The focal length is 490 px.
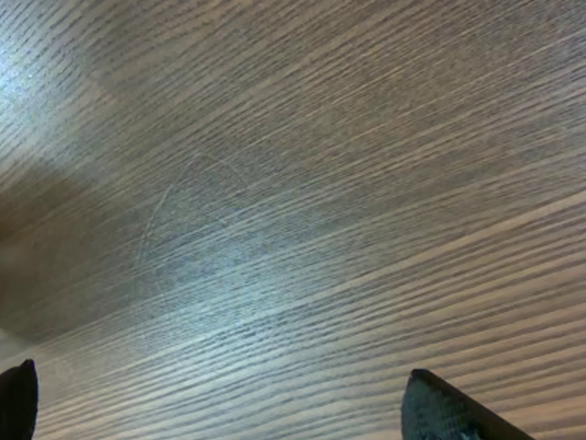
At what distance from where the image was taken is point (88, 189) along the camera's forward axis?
0.677ft

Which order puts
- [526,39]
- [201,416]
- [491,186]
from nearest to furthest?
1. [526,39]
2. [491,186]
3. [201,416]

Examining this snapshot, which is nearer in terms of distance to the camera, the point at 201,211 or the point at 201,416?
the point at 201,211

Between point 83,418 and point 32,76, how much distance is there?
0.23 metres

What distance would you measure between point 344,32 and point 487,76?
48 millimetres

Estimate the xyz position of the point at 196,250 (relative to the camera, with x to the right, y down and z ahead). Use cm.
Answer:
(-4.4, 1.4, 22.0)

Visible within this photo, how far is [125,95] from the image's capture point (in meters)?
0.18

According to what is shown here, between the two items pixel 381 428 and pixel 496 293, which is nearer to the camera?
pixel 496 293

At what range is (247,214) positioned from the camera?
20.6 centimetres

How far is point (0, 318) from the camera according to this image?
0.859 feet

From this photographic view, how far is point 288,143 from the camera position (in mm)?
187

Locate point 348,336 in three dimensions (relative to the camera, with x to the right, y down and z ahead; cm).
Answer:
(2.5, 5.5, 24.0)

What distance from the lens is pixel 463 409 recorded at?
3.14 inches

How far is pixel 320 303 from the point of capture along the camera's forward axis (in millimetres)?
230

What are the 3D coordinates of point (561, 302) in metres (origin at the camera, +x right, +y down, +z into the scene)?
(0.107, 0.033, 0.216)

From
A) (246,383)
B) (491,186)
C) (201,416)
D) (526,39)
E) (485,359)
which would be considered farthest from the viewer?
(201,416)

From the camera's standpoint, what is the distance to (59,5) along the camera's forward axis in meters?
0.16

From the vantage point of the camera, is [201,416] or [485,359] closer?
[485,359]

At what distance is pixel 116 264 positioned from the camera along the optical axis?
22.9cm

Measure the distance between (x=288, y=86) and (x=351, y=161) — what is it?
0.123 ft

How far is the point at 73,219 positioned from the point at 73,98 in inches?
2.38

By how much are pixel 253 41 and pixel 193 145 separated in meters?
0.05

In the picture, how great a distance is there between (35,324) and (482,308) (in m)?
0.23
